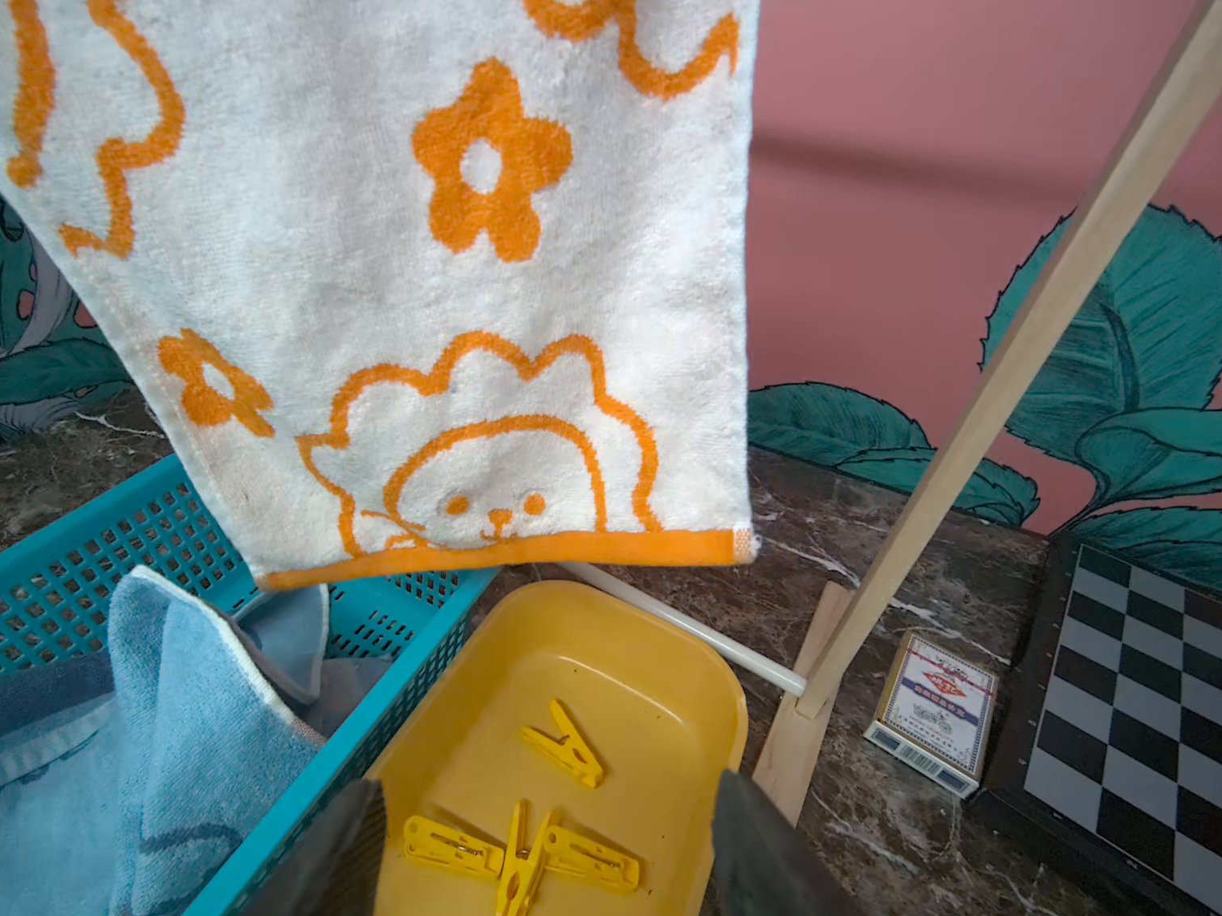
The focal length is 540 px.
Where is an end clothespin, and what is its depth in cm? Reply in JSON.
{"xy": [444, 848], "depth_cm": 28.9}
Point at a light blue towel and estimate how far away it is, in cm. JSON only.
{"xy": [42, 804], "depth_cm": 29.4}
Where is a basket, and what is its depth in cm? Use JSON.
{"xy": [15, 616], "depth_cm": 32.4}
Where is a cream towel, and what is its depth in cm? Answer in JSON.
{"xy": [384, 222], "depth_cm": 19.7}
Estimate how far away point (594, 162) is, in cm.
18.7
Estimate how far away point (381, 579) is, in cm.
43.2
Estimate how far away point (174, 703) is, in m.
0.225
